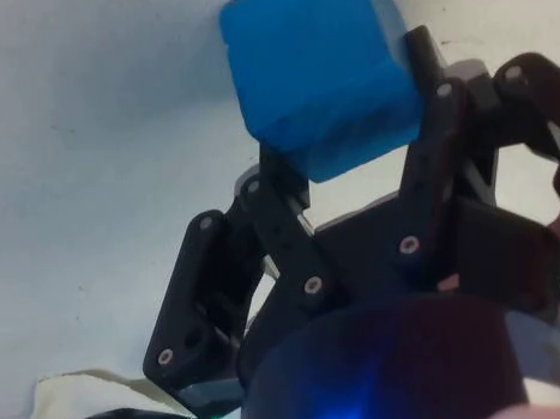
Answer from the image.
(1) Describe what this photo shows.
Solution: A black robotic gripper with jointed fingers has a blue block between its fingertips. Behind them is a pale, whitish surface, and a rounded dark part of the gripper fills the bottom of the view.
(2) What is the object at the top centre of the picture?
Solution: A blue block
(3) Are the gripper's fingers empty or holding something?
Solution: Holding something
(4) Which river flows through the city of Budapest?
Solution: The Danube
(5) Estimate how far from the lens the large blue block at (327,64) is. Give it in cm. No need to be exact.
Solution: 21cm.
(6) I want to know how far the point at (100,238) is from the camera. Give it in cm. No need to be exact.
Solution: 38cm.
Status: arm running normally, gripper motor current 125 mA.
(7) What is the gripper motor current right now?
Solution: The gripper motor current is 125 mA.
